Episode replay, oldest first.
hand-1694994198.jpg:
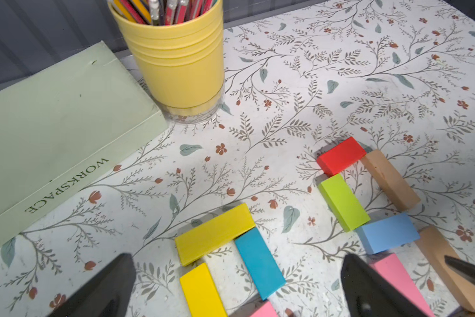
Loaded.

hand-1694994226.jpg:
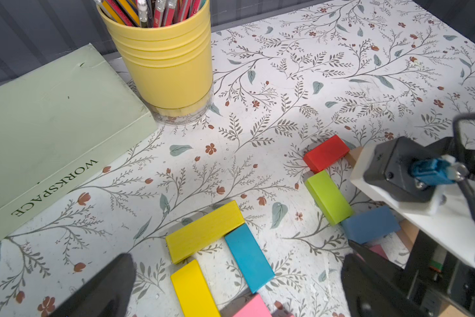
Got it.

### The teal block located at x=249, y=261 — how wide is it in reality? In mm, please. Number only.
30

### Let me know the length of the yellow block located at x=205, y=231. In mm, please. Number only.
90

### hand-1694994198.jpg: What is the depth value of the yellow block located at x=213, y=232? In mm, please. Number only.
248

